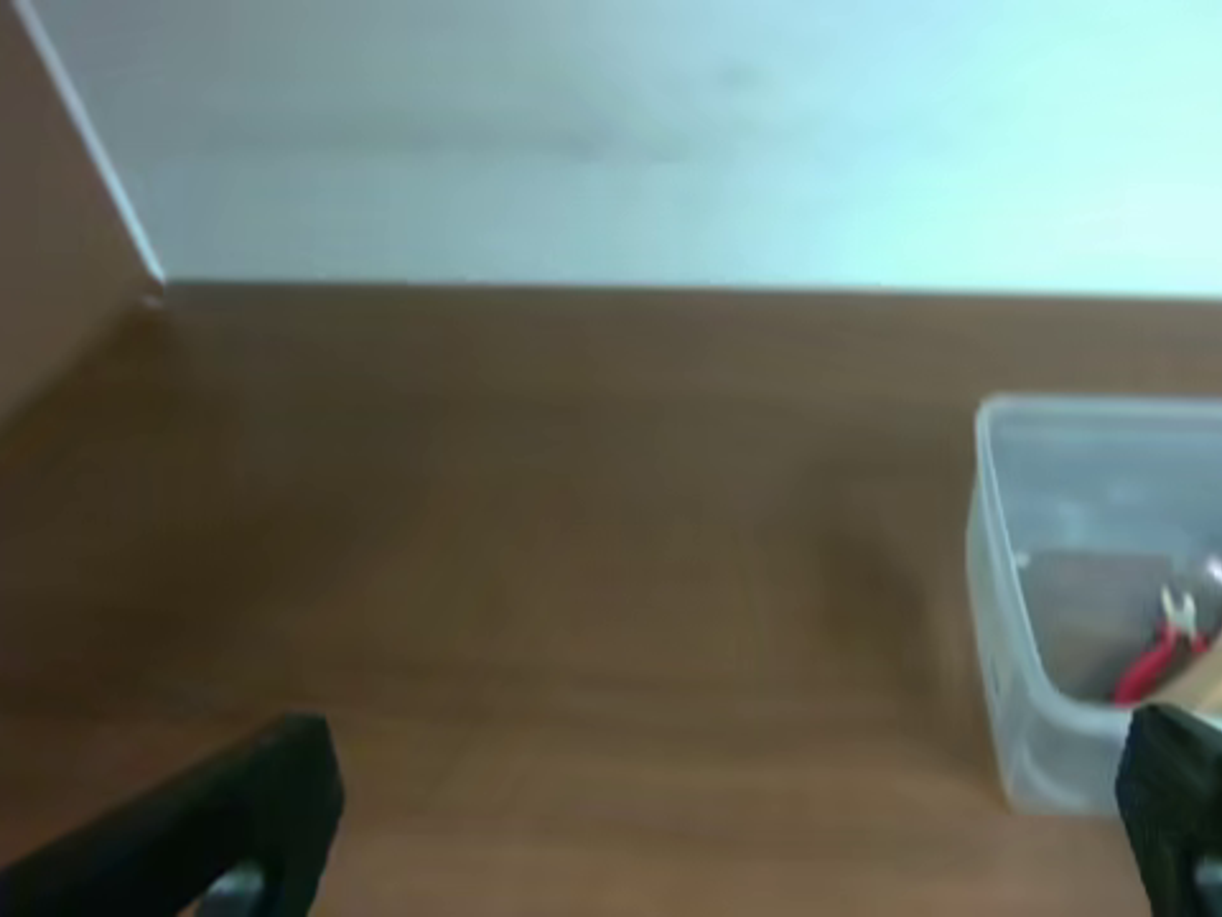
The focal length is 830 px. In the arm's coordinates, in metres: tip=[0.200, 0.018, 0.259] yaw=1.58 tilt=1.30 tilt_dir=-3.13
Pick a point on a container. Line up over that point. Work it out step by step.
Container: pixel (1131, 485)
Spot straight below the gripper: below the image
Gap right in the image: about 0.213 m
Gap up in the image: about 0.276 m
Image right, in the arm's axes = (cos(yaw), sin(yaw)) = (cos(1.58), sin(1.58)) = (-0.009, 1.000)
Image up, in the arm's axes = (-sin(yaw), cos(yaw)) = (-1.000, -0.009)
Move = gap right * image right + gap up * image up = 0.213 * (-0.009, 1.000) + 0.276 * (-1.000, -0.009) = (-0.278, 0.211) m
New position = tip + move = (0.200, 0.018) + (-0.278, 0.211) = (-0.078, 0.229) m
Length of the move = sqrt((-0.278)^2 + 0.211^2) = 0.349 m
Lined up already (within 0.02 m)? 0.349 >= 0.02, so no
